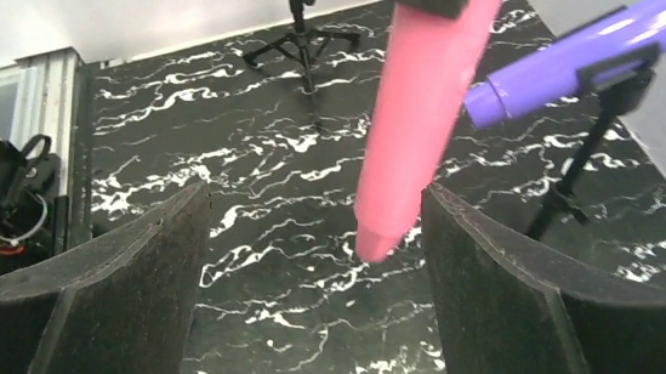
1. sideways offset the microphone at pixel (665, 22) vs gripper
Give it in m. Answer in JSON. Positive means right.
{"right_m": 0.191}
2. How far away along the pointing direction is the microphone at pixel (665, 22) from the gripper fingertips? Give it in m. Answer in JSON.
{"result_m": 0.131}
